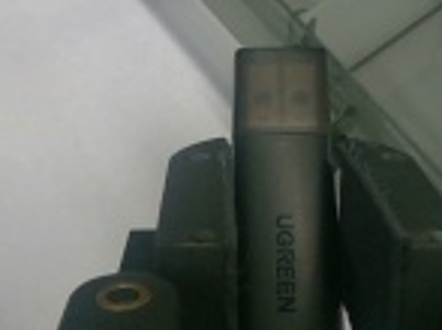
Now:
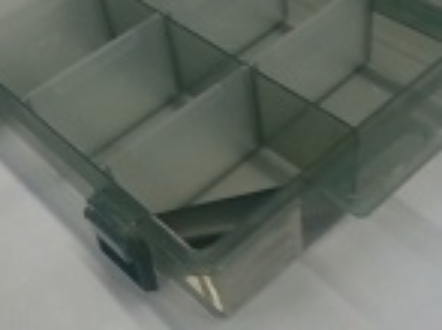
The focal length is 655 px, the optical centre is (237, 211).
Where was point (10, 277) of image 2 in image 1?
[122, 130]
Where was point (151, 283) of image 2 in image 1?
hidden
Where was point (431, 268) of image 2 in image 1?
out of view
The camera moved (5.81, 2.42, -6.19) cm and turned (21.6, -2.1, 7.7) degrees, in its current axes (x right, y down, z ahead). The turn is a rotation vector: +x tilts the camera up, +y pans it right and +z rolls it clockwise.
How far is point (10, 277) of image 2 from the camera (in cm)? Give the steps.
In image 1: (122, 130)
Lens distortion: small
Corrected for the turn = (122, 130) rotated by (-21.6, 2.1, -7.7) degrees = (151, 395)
Parallax in x = 151 − 10 = 141 px
Pixels from centre = 151 − 237 = -86 px
Depth = (focal length × move right − pixels from centre × move ahead) / parallax = (655 × 5.81 − (-86) × (-6.19)) / 141 = (3805.55 − 532.34) / 141 = 3273.21 / 141 = 23.2 cm
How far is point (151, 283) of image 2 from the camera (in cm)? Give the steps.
In image 1: hidden, so can't triangulate
Depth by eye ≈ 21.3 cm
